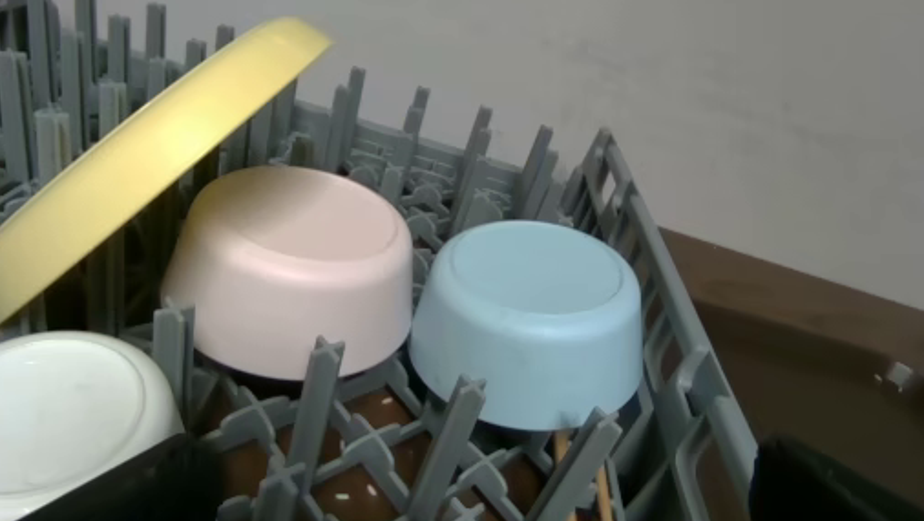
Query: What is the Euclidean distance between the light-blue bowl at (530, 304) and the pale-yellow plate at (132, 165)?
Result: approx. 15.4 cm
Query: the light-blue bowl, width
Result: approx. 10.2 cm
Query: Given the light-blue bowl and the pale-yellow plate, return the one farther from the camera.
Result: the light-blue bowl
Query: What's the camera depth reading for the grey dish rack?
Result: approx. 33.0 cm
